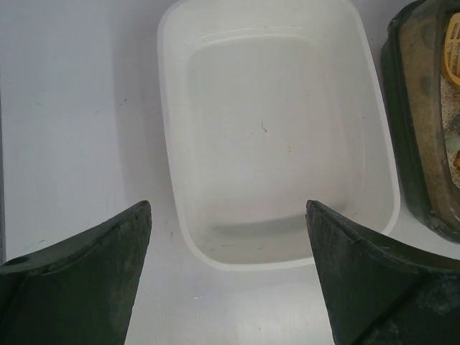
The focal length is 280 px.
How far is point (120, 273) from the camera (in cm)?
10.7
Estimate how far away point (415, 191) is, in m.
0.380
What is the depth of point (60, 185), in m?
0.393
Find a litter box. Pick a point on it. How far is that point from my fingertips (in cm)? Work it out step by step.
Where the fingertips would meet: pixel (228, 208), depth ≈ 14.9 cm
Litter box: pixel (275, 118), depth ≈ 42.6 cm
Forward = object depth - fingertip depth = 42.6 - 14.9 = 27.7 cm
Right of the fingertips ≈ 6.8 cm
Down from the fingertips ≈ -10.1 cm
Distance = √(forward² + right² + down²) = √(27.7² + 6.8² + (-10.1)²) = 30.3 cm
